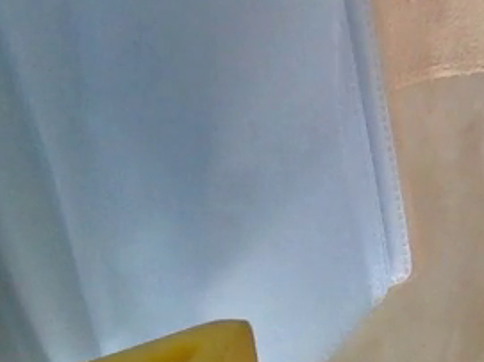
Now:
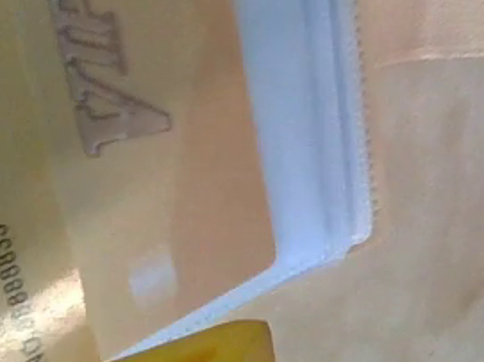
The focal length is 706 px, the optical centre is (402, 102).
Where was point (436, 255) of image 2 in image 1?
[465, 282]
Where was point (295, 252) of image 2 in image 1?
[326, 294]
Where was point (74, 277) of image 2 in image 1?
moved
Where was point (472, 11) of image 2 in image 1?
out of view
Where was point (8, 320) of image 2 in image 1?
out of view
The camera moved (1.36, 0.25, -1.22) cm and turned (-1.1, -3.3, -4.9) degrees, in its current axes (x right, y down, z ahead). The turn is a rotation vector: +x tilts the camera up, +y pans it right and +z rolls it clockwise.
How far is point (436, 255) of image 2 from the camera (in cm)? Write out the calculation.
Same point in image 1: (465, 282)
Lens distortion: small
With the camera's turn undone = (465, 282) rotated by (1.1, 3.3, 4.9) degrees = (491, 275)
Parallax in x = 491 - 436 = 55 px
Pixels from centre = 491 - 402 = 89 px
Depth = (focal length * move right - pixels from centre * move ahead) / parallax = (706 * 1.36 - 89 * (-1.22)) / 55 = (960.16 - (-108.58)) / 55 = 1068.74 / 55 = 19.4 cm
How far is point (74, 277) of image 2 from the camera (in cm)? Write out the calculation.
Same point in image 1: it moved, so can't triangulate
Estimated depth ≈ 11.4 cm
